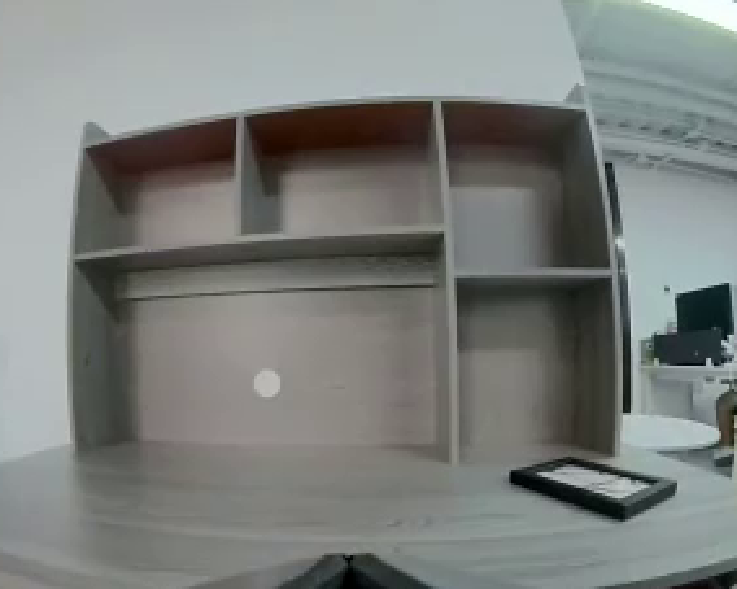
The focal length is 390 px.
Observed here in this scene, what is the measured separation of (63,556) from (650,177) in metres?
4.578

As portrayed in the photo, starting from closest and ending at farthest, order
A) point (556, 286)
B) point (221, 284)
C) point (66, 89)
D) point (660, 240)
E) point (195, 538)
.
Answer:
point (195, 538) → point (556, 286) → point (221, 284) → point (66, 89) → point (660, 240)

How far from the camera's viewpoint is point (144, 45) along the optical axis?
785mm

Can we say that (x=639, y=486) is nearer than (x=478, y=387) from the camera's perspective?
Yes

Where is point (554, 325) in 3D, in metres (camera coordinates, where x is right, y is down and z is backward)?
(0.328, 0.048, -0.664)

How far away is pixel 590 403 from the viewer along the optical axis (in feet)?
1.933

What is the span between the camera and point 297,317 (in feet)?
2.206

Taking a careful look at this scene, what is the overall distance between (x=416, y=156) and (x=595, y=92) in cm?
268.8

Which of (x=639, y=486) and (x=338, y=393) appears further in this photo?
(x=338, y=393)

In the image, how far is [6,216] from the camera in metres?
0.730

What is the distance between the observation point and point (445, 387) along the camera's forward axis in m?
0.566

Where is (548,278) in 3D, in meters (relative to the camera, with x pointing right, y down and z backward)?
(0.271, -0.029, -0.574)

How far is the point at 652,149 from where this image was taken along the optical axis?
3145 millimetres

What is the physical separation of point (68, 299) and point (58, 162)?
0.419 metres

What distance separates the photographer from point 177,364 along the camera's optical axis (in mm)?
665

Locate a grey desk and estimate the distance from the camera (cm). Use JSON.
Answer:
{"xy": [281, 496], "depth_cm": 38.3}

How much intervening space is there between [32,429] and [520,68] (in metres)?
1.289

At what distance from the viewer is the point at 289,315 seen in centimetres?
67.3
